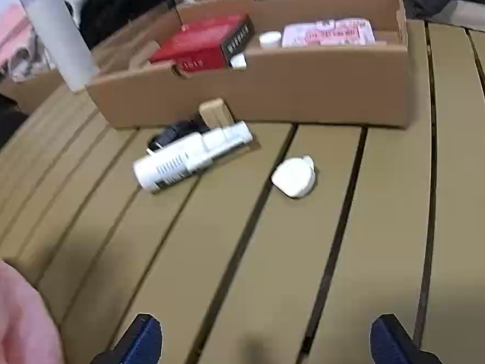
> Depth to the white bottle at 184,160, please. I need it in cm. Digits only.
25.7
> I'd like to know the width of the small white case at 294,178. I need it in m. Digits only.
0.033
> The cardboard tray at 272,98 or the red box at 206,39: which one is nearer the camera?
cardboard tray
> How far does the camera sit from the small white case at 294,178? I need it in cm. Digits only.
23.1
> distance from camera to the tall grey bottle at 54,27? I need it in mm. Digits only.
383
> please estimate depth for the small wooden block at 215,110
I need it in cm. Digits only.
27.3
